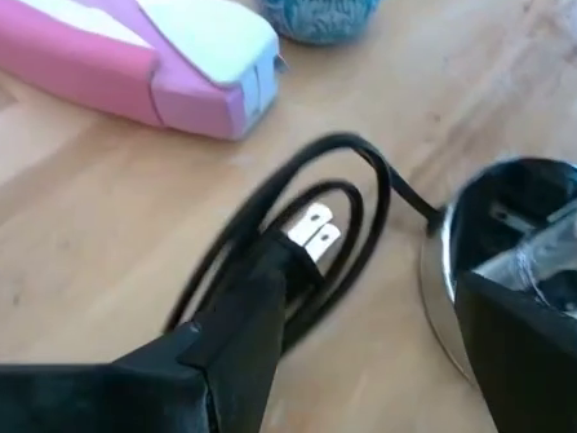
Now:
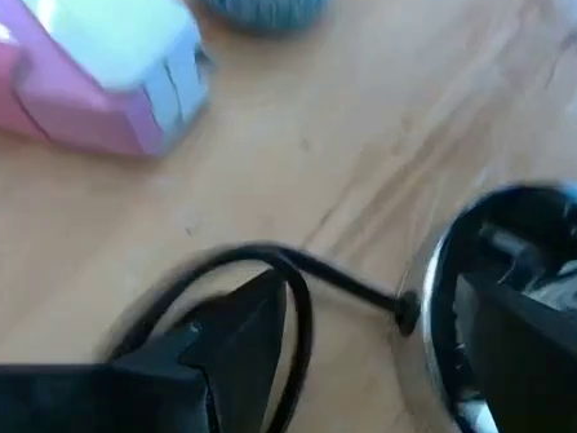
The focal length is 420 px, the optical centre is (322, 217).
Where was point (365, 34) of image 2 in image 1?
[401, 48]
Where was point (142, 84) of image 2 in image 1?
[239, 80]
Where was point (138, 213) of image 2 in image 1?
[226, 182]
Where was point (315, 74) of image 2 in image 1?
[360, 79]
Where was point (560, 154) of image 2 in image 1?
[565, 146]
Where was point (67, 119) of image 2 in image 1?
[181, 106]
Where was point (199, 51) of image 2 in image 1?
[277, 57]
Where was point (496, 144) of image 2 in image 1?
[510, 137]
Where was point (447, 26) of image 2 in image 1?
[468, 42]
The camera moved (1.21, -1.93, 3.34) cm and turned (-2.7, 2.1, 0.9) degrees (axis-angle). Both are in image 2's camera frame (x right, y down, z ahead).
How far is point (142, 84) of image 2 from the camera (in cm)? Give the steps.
Same point in image 1: (239, 80)
Lens distortion: small
Without the rotation = (239, 80) rotated by (2.7, -2.1, -0.9) degrees = (219, 58)
Parallax in x = 219 - 142 = 77 px
Pixels from centre = 219 - 322 = -103 px
Depth = (focal length * move right - pixels from centre * move ahead) / parallax = (420 * 1.21 - (-103) * 3.34) / 77 = (508.2 - (-344.02)) / 77 = 852.22 / 77 = 11.1 cm
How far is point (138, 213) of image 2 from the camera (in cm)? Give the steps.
Same point in image 1: (226, 182)
Lens distortion: small
Without the rotation = (226, 182) rotated by (2.7, -2.1, -0.9) degrees = (208, 163)
Parallax in x = 208 - 138 = 70 px
Pixels from centre = 208 - 322 = -114 px
Depth = (focal length * move right - pixels from centre * move ahead) / parallax = (420 * 1.21 - (-114) * 3.34) / 70 = (508.2 - (-380.76)) / 70 = 888.96 / 70 = 12.7 cm
